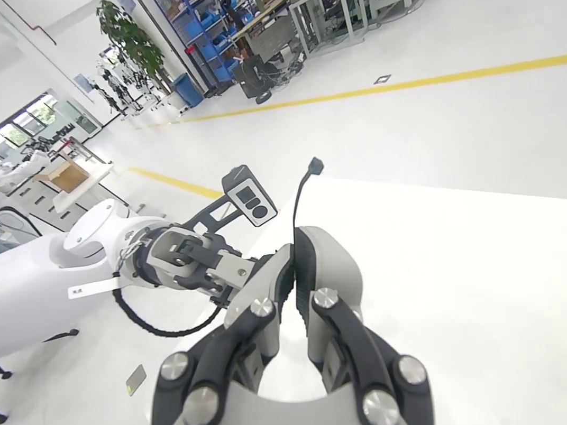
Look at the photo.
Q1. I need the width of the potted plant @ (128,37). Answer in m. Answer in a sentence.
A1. The estimated width of the potted plant @ (128,37) is 0.543 meters.

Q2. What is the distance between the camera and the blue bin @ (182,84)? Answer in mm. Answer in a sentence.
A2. In this image, the depth of the blue bin @ (182,84) is roughly 4600 millimeters.

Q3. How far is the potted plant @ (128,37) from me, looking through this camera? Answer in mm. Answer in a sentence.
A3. From the lens, the potted plant @ (128,37) is about 4118 millimeters away.

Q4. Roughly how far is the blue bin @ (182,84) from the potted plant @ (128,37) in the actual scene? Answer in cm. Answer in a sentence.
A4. The estimated distance from the potted plant @ (128,37) to the blue bin @ (182,84) is 98.8 centimeters.

